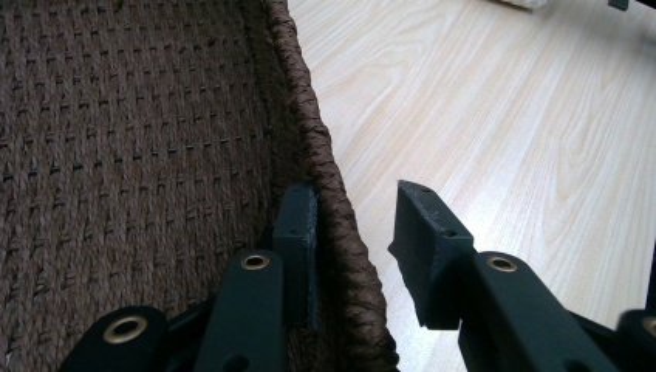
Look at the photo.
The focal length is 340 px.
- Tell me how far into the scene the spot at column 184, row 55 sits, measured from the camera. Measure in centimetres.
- About 24 cm.
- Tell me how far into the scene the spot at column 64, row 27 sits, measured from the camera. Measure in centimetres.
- About 24 cm.
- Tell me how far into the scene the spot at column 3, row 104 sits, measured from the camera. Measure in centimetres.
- About 20 cm.
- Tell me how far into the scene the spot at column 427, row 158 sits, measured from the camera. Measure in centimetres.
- About 26 cm.
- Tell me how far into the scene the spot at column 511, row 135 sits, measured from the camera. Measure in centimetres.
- About 28 cm.
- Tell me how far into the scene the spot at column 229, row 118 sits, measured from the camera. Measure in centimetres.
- About 22 cm.
